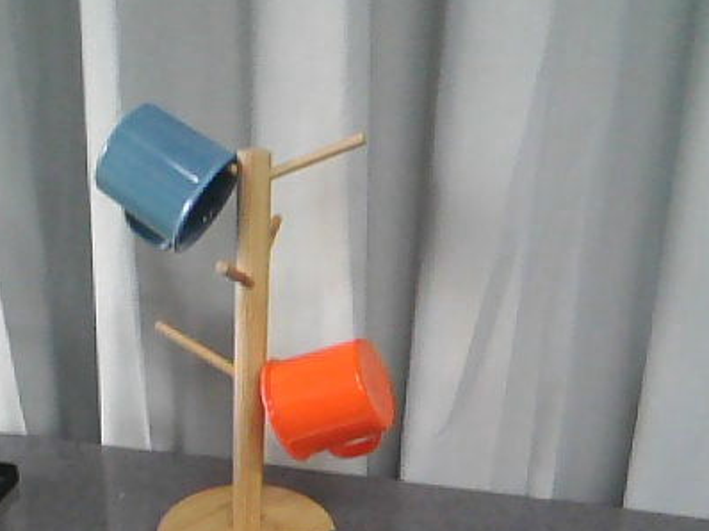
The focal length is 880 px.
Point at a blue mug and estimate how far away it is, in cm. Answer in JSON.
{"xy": [168, 173], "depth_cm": 53.4}
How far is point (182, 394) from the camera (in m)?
0.783
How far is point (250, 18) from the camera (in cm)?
65.4
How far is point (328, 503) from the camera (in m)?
0.712
